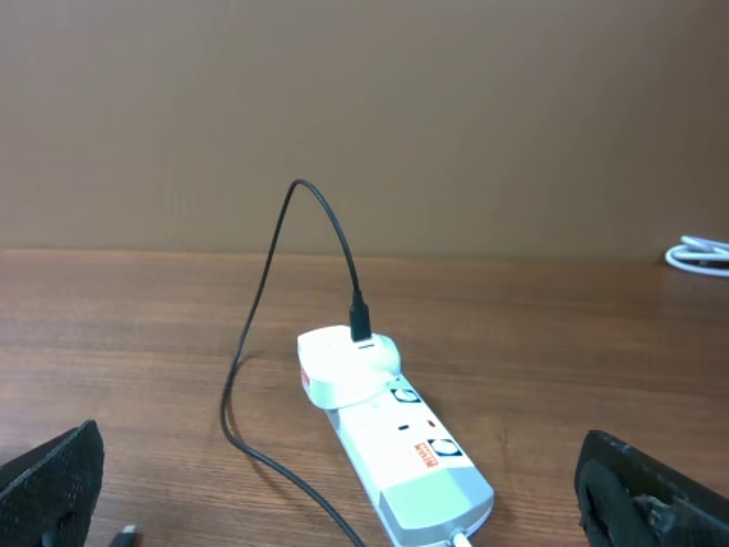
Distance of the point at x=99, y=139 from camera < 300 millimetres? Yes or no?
No.
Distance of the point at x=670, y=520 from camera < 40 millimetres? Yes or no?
No.
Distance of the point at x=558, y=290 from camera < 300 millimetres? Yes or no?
No.
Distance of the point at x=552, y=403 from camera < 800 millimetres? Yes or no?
Yes.
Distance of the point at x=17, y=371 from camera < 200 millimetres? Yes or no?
No.
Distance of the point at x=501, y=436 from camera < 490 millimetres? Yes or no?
Yes.
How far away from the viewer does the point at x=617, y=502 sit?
Approx. 84 millimetres.
